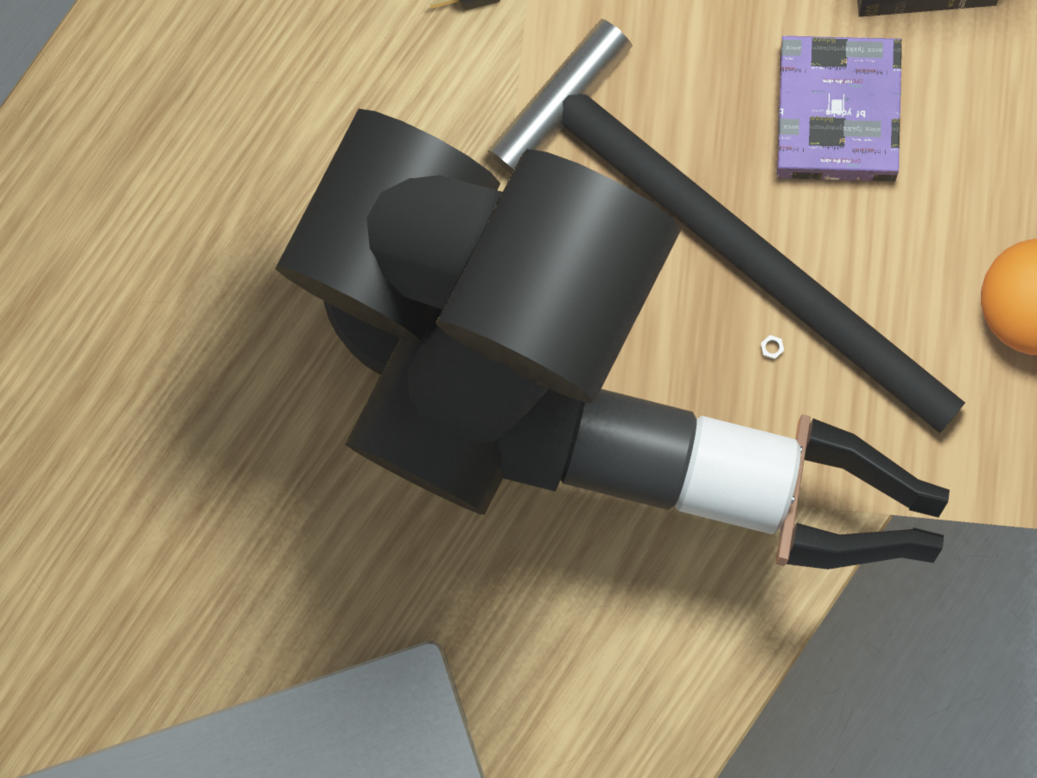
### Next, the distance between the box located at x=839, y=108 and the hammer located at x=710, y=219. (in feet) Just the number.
0.3

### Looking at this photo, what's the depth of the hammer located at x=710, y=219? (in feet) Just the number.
5.5

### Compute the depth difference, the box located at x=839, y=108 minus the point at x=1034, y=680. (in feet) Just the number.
-2.4

